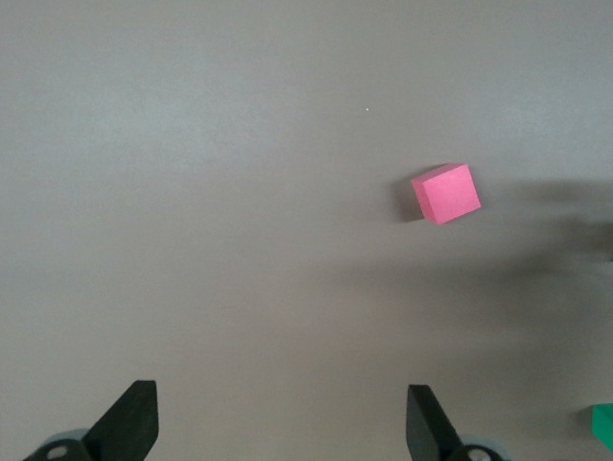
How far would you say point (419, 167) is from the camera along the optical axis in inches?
23.17

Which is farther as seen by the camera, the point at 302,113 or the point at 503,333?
the point at 503,333

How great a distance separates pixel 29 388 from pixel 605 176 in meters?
0.910

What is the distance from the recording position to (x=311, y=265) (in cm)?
61.2

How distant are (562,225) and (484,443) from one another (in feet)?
1.189

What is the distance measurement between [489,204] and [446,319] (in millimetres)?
179

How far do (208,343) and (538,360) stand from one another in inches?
19.85

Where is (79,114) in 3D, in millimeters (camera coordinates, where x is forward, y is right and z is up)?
(578, -306, 156)

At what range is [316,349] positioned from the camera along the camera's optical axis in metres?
0.635

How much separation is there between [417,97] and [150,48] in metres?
0.357

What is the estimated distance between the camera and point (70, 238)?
1.993 feet

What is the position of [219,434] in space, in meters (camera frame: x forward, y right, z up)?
(0.660, -0.138, -0.323)

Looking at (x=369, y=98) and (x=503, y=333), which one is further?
(x=503, y=333)

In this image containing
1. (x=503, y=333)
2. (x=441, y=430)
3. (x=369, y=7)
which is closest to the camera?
(x=441, y=430)

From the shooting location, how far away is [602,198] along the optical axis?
59.5 centimetres

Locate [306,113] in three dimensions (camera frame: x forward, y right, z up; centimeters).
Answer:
(57.7, 0.0, 15.6)

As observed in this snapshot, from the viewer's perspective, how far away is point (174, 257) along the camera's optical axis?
24.07 inches

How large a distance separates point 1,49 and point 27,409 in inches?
20.72

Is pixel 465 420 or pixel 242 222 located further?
pixel 465 420

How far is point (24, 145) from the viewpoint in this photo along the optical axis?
1.918 feet

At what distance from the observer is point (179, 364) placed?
2.101 ft

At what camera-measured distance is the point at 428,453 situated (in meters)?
0.123

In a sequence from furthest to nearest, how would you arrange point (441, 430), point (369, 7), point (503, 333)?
1. point (503, 333)
2. point (369, 7)
3. point (441, 430)
